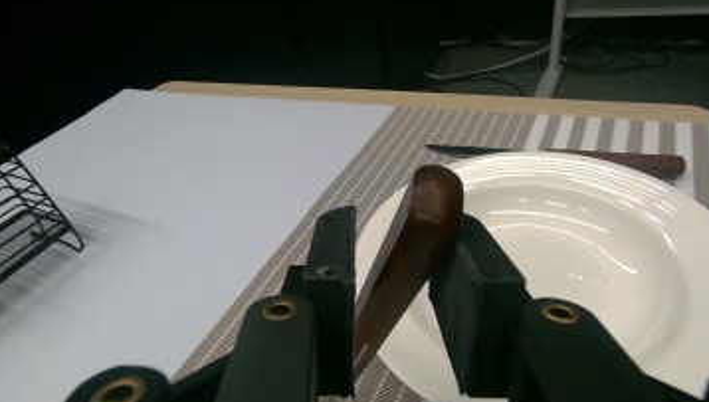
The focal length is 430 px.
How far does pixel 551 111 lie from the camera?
44.0cm

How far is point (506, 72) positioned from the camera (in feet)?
6.693

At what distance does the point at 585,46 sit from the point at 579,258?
2.251 meters

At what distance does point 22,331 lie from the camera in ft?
1.081

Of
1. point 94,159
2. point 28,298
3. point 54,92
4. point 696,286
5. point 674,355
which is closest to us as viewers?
point 674,355

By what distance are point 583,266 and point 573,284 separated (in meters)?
0.016

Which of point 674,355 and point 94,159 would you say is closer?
point 674,355

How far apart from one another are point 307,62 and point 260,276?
156.5 cm

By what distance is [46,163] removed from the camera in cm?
55.5

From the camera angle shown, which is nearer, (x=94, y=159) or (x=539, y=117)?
(x=539, y=117)

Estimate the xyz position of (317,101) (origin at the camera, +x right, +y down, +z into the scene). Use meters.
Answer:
(-0.046, -0.125, 0.548)

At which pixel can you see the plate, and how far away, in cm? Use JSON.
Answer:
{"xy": [628, 260], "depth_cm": 26.2}

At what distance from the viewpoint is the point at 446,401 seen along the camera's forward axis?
0.638ft

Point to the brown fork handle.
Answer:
(405, 256)

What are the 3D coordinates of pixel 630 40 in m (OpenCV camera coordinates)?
(1.301, -0.756, 2.036)

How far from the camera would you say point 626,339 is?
22.7 cm

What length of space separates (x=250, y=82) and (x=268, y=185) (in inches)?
56.00

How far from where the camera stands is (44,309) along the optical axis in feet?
1.125

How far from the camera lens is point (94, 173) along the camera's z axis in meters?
0.511
